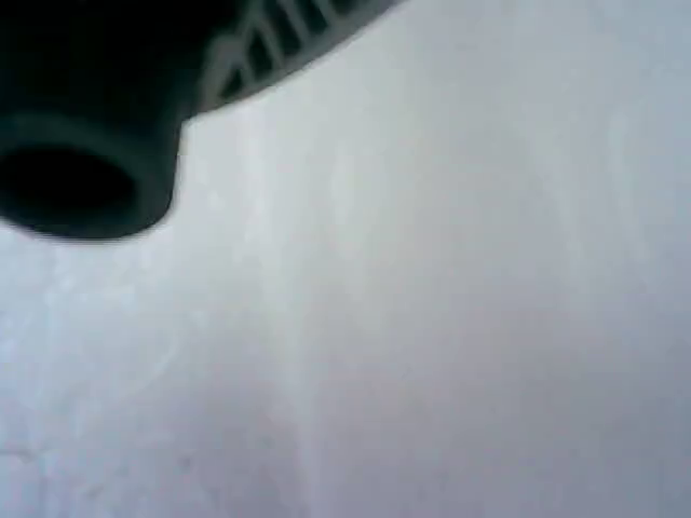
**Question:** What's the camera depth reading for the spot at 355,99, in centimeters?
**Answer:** about 21.0 centimetres

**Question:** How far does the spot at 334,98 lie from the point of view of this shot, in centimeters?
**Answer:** about 21.1 centimetres

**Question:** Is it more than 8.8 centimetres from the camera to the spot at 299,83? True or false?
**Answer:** true

